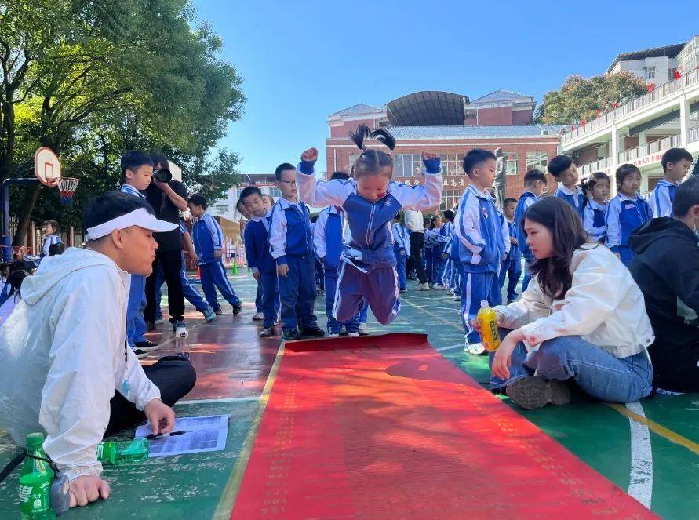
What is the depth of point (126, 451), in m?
2.391
